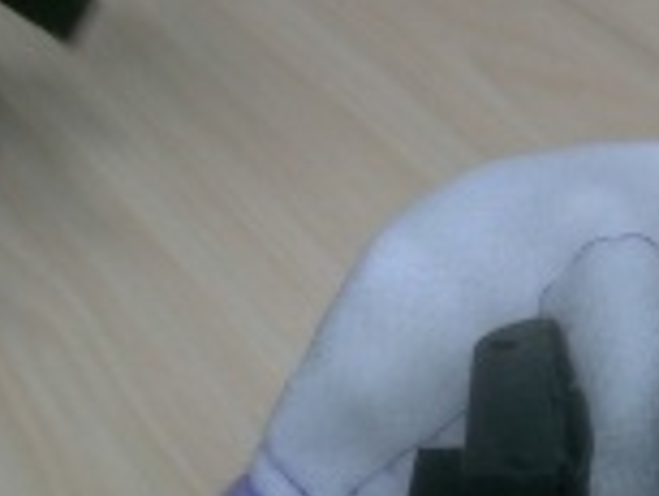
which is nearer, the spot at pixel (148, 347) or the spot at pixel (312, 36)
spot at pixel (148, 347)
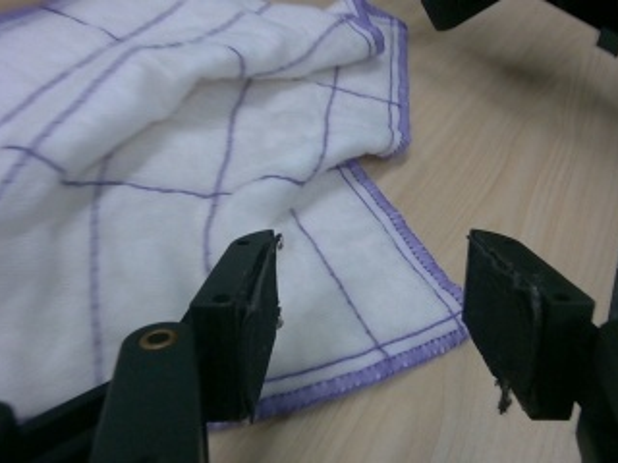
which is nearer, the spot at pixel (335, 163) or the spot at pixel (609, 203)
spot at pixel (335, 163)
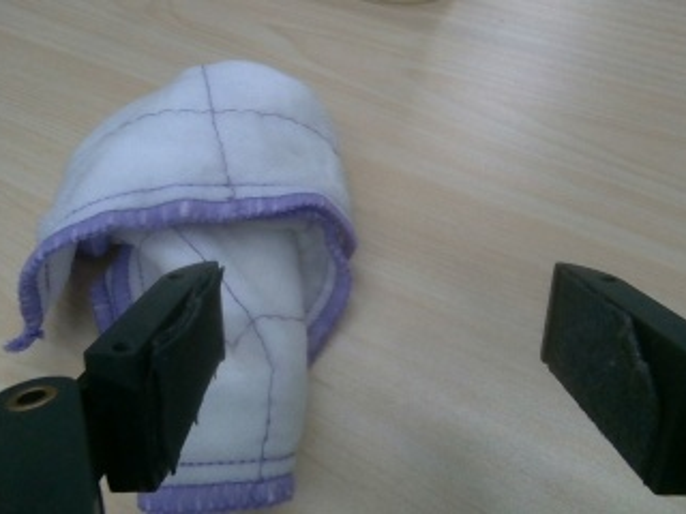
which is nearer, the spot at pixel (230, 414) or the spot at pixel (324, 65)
spot at pixel (230, 414)
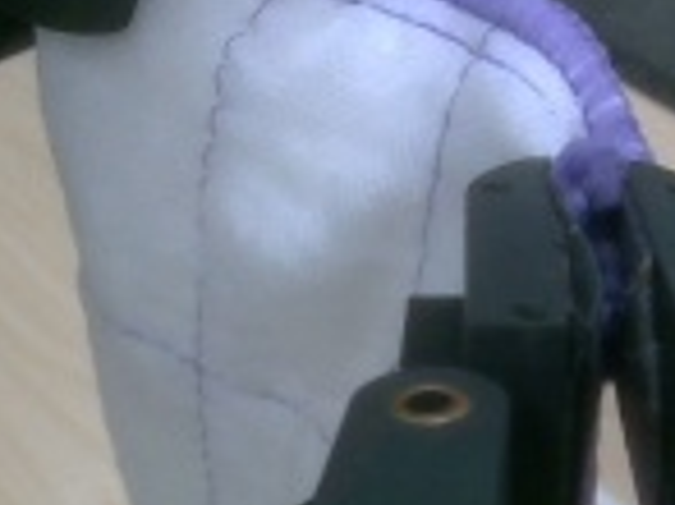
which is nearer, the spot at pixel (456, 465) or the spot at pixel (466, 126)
spot at pixel (456, 465)
